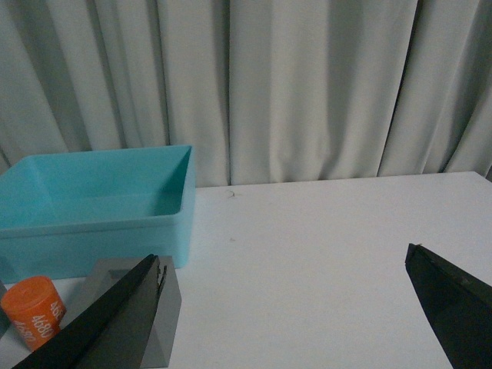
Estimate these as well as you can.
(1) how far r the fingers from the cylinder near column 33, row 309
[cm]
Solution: Measured from the fingertips, the cylinder near column 33, row 309 is 32.8 cm away.
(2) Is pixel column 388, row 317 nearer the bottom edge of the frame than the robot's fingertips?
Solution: Yes.
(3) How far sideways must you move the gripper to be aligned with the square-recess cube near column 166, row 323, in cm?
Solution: I need to move sideways to line up with the square-recess cube near column 166, row 323, and the move is 9.7 cm left.
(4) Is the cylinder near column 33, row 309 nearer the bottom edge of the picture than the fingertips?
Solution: Yes.
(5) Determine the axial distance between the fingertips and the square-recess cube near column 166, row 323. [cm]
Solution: The gripper's remaining advance to be level with the square-recess cube near column 166, row 323 is 14.1 cm.
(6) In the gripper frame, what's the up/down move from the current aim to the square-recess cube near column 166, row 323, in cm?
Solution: In gripper coordinates, the vertical delta from the gripper's pointing axis to the square-recess cube near column 166, row 323 is 22.9 cm down.
